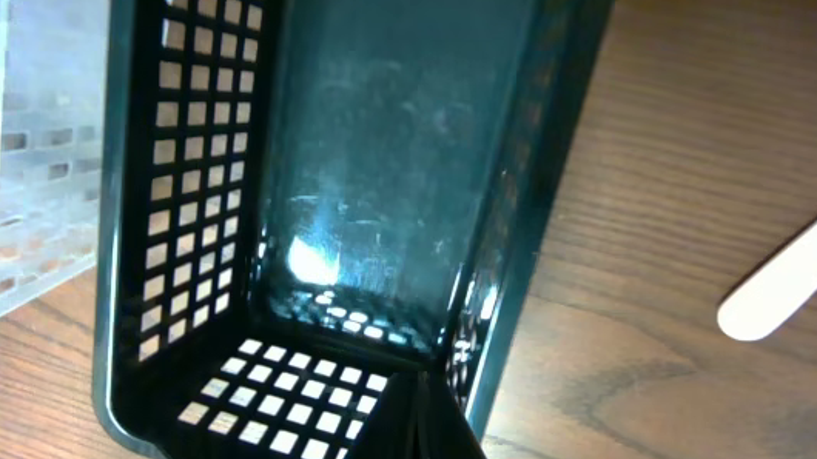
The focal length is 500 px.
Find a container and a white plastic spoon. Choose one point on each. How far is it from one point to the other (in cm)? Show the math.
Container: pixel (347, 88), depth ≈ 21.5 cm
White plastic spoon: pixel (790, 278), depth ≈ 20.6 cm
Gap in the image plane ≈ 20.1 cm
Depth gap = 21.5 − 20.6 = 0.9 cm
Distance = √(gap in the image plane² + depth gap²) = √(20.1² + 0.9²) = 20.1 cm
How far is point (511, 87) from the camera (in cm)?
20.4
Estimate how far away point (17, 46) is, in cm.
15.4
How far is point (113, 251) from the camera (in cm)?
15.4
